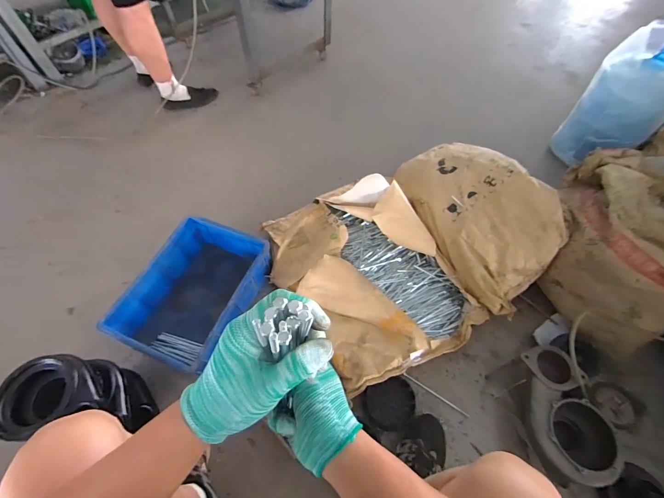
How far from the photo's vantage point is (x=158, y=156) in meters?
1.310

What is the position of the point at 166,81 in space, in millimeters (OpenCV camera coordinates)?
(-718, -726, 1323)

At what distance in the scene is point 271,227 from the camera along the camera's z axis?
1016 mm

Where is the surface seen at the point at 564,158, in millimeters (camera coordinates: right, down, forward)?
(997, -387, 1307)

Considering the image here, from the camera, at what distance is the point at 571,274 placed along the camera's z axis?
0.831 meters

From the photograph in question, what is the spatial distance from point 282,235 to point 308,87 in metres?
1.052

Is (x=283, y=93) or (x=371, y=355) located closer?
(x=371, y=355)

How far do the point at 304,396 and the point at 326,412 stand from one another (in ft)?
0.087

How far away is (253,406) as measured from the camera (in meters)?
0.241

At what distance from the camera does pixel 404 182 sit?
1018 millimetres

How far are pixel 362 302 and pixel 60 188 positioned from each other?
1.261 meters

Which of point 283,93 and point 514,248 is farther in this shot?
point 283,93

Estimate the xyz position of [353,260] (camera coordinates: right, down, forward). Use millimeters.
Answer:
(69, 37, 961)

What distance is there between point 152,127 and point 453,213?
135.3cm

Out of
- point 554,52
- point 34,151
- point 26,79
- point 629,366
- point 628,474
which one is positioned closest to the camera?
point 628,474

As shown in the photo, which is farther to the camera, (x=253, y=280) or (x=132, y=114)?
(x=132, y=114)

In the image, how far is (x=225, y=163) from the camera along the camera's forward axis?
4.321ft

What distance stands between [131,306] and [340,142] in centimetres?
128.4

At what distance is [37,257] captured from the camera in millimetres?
1059

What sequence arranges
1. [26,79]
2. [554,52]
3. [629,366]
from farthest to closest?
[554,52], [26,79], [629,366]

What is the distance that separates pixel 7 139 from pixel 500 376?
207.7cm

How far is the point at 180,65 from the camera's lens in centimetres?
163.9

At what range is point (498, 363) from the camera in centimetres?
86.1
